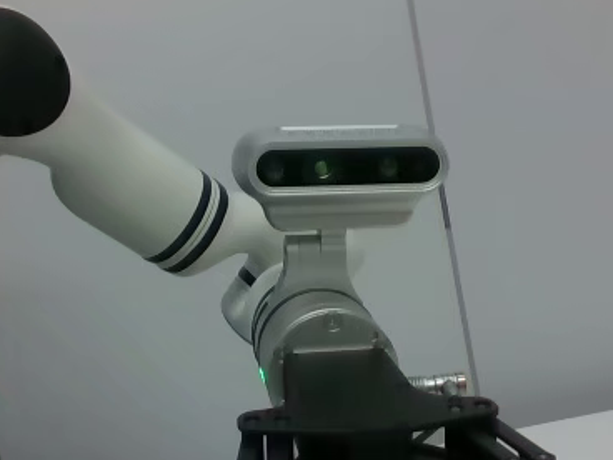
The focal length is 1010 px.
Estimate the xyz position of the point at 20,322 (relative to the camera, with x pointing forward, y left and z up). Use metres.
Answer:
(0.800, 0.226, -0.073)

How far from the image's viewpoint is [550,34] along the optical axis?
821mm

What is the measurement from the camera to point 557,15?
2.690 ft

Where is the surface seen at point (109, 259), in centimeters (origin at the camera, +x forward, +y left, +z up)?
(80.0, 15.6, -2.3)

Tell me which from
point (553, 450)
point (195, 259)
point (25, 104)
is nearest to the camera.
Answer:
point (25, 104)

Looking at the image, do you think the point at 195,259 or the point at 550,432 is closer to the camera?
the point at 195,259

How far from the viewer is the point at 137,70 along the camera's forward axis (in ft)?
2.622

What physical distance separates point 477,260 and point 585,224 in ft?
0.311

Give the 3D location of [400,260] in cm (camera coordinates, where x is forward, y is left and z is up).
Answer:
(83.4, -7.8, -2.6)

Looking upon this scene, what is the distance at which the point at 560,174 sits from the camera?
83.4 centimetres

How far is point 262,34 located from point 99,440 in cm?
35.1

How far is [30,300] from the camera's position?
799 mm

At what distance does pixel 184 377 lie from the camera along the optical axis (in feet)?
2.663

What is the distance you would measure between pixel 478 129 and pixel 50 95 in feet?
1.463

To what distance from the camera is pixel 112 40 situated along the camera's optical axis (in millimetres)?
796

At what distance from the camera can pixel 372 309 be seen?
837 millimetres

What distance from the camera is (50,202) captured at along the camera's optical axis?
0.793 metres

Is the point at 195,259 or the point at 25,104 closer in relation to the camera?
the point at 25,104

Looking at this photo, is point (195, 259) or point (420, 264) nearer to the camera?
point (195, 259)

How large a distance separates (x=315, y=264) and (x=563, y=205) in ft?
1.341

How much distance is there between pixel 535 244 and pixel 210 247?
37.8 centimetres

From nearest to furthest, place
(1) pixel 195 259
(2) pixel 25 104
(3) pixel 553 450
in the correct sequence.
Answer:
(2) pixel 25 104
(1) pixel 195 259
(3) pixel 553 450

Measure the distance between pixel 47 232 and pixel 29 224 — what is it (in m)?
0.015
